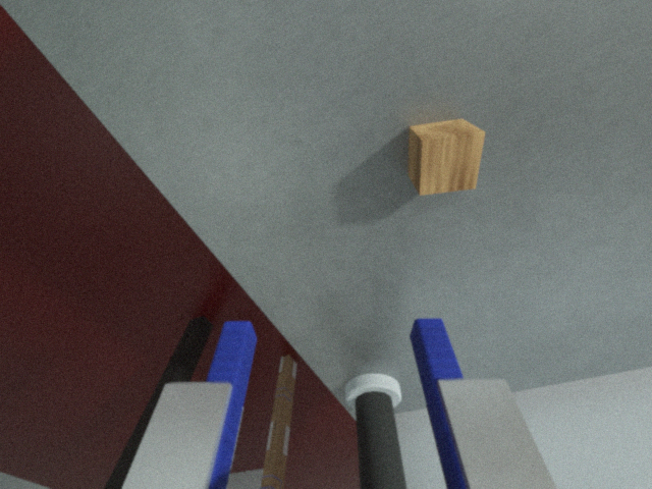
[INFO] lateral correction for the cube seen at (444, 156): right: 83 mm
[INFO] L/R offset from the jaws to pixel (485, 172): right: 141 mm
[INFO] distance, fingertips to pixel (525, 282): 316 mm
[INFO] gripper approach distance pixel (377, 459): 32 mm
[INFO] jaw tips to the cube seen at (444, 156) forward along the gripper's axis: 133 mm
